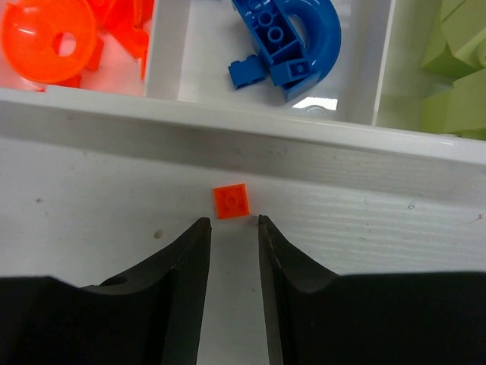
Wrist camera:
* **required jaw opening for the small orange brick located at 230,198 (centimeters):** 1.6
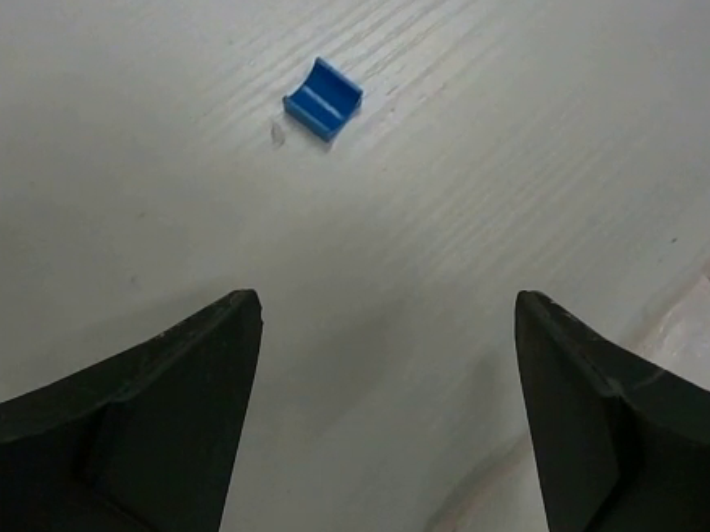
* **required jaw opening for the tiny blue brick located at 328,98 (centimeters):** 1.6
